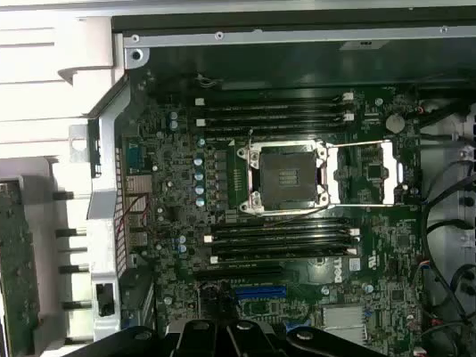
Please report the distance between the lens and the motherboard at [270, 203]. About 35.7 centimetres
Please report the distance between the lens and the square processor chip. About 35.7 centimetres
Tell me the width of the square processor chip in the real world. About 5.7 centimetres
